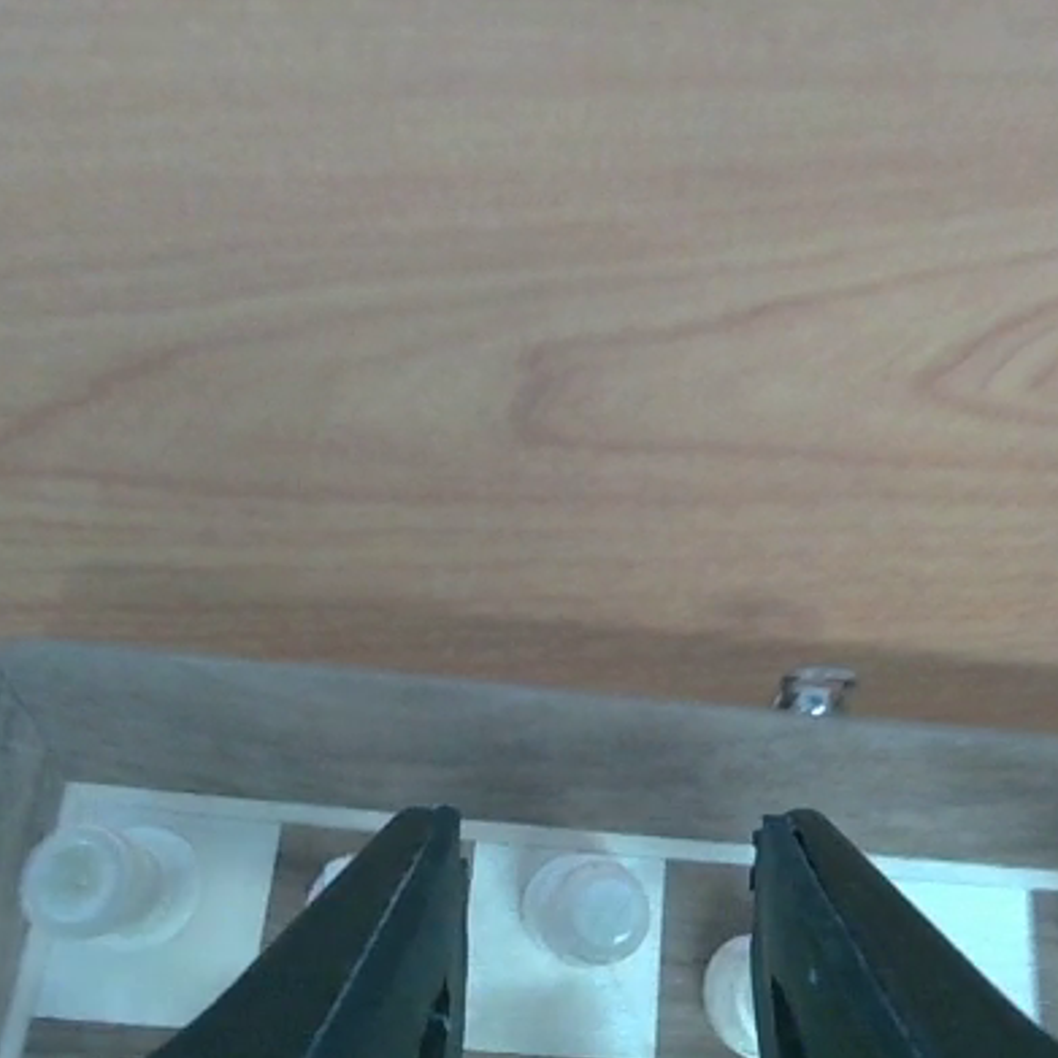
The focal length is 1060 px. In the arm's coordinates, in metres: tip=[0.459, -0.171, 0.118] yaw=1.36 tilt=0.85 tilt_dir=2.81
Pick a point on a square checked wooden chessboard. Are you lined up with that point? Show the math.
Square checked wooden chessboard: at (566, 1043)
Spot straight below the gripper: (546, 912)
Error right in the image ≈ 0.004 m
Error up in the image ≈ -0.018 m
Image right, in the arm's axes = (cos(yaw), sin(yaw)) = (cos(1.36), sin(1.36)) = (0.209, 0.978)
Image up, in the arm's axes = (-sin(yaw), cos(yaw)) = (-0.978, 0.209)
Move = error right × image right + error up × image up = 0.004 × (0.209, 0.978) + (-0.018) × (-0.978, 0.209) = (0.018, 0.000) m
Target = tip + move = (0.459, -0.171) + (0.018, 0.000) = (0.477, -0.171) m
Length of the move = √(0.018² + 0.000²) = 0.018 m
Lined up (within 0.02 m)? 0.018 < 0.02, so yes
